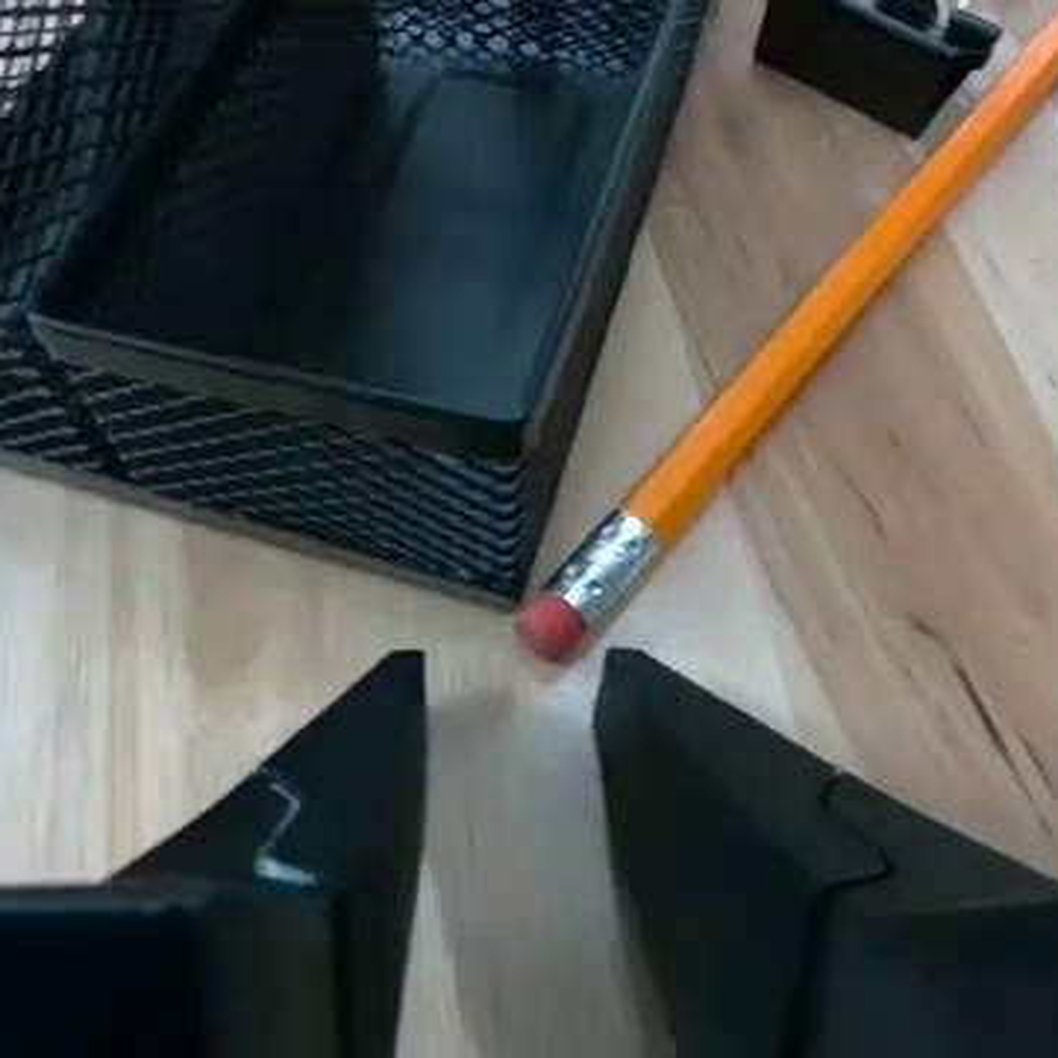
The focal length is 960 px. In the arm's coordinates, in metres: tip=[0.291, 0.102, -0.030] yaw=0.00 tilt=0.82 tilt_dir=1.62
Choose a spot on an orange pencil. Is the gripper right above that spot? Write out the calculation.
Orange pencil: pixel (648, 524)
Going straight down, the gripper lands at: (535, 704)
Offset right in the picture ~ 0.013 m
Offset up in the picture ~ 0.015 m
Picture right, in the arm's axes = (cos(yaw), sin(yaw)) = (cos(0.00), sin(0.00)) = (1.000, 0.000)
Picture up, in the arm's axes = (-sin(yaw), cos(yaw)) = (0.000, 1.000)
Move = offset right * picture right + offset up * picture up = 0.013 * (1.000, 0.000) + 0.015 * (0.000, 1.000) = (0.013, 0.015) m
Target = tip + move = (0.291, 0.102) + (0.013, 0.015) = (0.304, 0.117) m
Length of the move = sqrt(0.013**2 + 0.015**2) = 0.01985 m
Lined up (within 0.02 m)? 0.01985 < 0.02, so yes
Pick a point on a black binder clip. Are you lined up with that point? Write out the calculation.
Black binder clip: pixel (889, 54)
Going straight down, the gripper lands at: (535, 704)
Offset right in the picture ~ 0.052 m
Offset up in the picture ~ 0.085 m
Picture right, in the arm's axes = (cos(yaw), sin(yaw)) = (cos(0.00), sin(0.00)) = (1.000, 0.000)
Picture up, in the arm's axes = (-sin(yaw), cos(yaw)) = (0.000, 1.000)
Move = offset right * picture right + offset up * picture up = 0.052 * (1.000, 0.000) + 0.085 * (0.000, 1.000) = (0.052, 0.085) m
Target = tip + move = (0.291, 0.102) + (0.052, 0.085) = (0.343, 0.187) m
Length of the move = sqrt(0.052**2 + 0.085**2) = 0.100 m
Lined up (within 0.02 m)? 0.100 >= 0.02, so no
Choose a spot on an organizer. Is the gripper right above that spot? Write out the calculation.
Organizer: pixel (236, 310)
Going straight down, the gripper lands at: (535, 704)
Offset right in the picture ~ -0.037 m
Offset up in the picture ~ 0.050 m
Picture right, in the arm's axes = (cos(yaw), sin(yaw)) = (cos(0.00), sin(0.00)) = (1.000, 0.000)
Picture up, in the arm's axes = (-sin(yaw), cos(yaw)) = (0.000, 1.000)
Move = offset right * picture right + offset up * picture up = -0.037 * (1.000, 0.000) + 0.050 * (0.000, 1.000) = (-0.037, 0.050) m
Target = tip + move = (0.291, 0.102) + (-0.037, 0.050) = (0.254, 0.152) m
Length of the move = sqrt((-0.037)**2 + 0.050**2) = 0.062 m
Lined up (within 0.02 m)? 0.062 >= 0.02, so no
